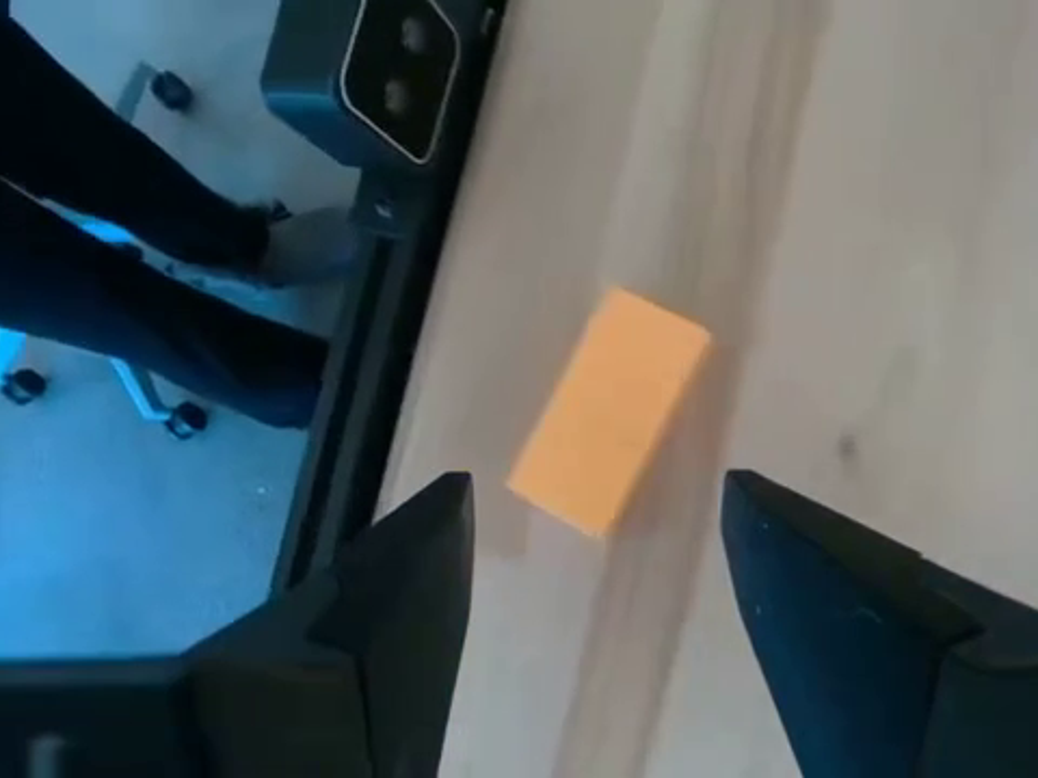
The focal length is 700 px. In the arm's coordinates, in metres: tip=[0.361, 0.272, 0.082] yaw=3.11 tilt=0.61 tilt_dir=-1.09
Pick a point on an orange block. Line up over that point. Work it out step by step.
Orange block: at (610, 411)
Going straight down, the gripper lands at: (683, 505)
Error right in the picture ≈ -0.017 m
Error up in the picture ≈ 0.024 m
Picture right, in the arm's axes = (cos(yaw), sin(yaw)) = (cos(3.11), sin(3.11)) = (-1.000, 0.032)
Picture up, in the arm's axes = (-sin(yaw), cos(yaw)) = (-0.032, -1.000)
Move = error right * picture right + error up * picture up = -0.017 * (-1.000, 0.032) + 0.024 * (-0.032, -1.000) = (0.016, -0.025) m
New position = tip + move = (0.361, 0.272) + (0.016, -0.025) = (0.377, 0.247) m
Distance to move = sqrt(0.016^2 + (-0.025)^2) = 0.030 m
Lined up before moving (within 0.02 m)? 0.030 >= 0.02, so no
